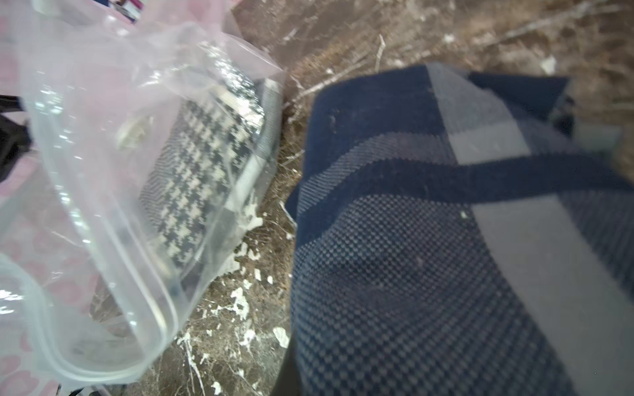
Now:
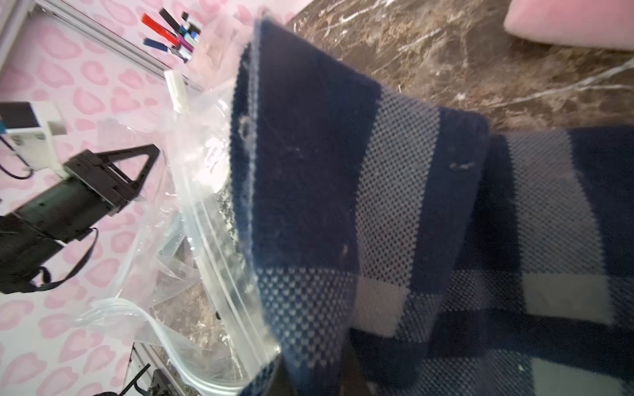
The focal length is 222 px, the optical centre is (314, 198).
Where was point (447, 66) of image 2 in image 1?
[432, 9]
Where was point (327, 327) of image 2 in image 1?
moved
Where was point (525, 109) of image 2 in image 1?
[519, 41]
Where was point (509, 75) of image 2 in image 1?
[499, 10]
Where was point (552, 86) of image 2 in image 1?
[546, 14]
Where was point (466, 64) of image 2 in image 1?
[453, 5]
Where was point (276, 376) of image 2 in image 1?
on the gripper
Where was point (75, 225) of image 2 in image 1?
out of view
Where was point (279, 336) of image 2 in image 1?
moved
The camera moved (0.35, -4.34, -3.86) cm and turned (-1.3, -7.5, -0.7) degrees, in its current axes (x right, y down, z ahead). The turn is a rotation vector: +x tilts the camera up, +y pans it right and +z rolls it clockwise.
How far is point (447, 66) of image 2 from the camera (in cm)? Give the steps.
In image 1: (432, 9)
Lens distortion: small, but non-square pixels can throw off triangulation
Estimated depth ≈ 23.0 cm
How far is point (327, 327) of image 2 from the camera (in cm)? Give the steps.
In image 1: it moved, so can't triangulate
Estimated depth ≈ 6.7 cm
